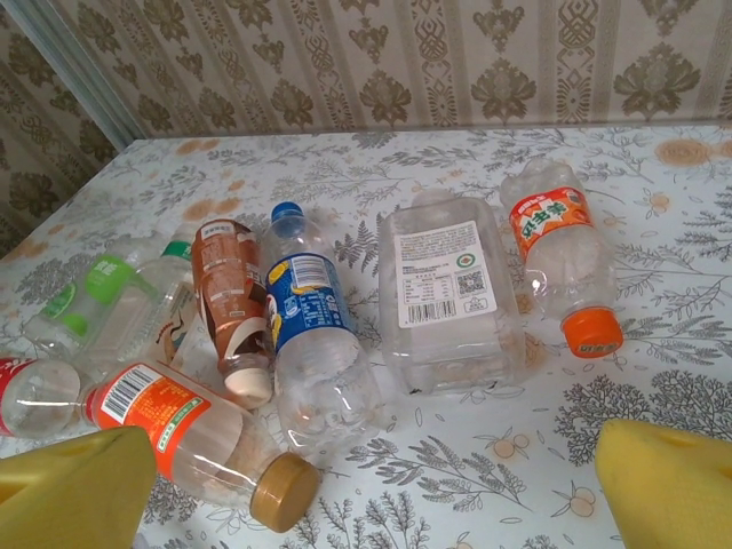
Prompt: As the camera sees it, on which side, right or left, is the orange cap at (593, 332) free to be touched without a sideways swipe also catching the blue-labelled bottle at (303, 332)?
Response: right

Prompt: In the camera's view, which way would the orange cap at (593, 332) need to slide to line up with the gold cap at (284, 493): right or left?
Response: left

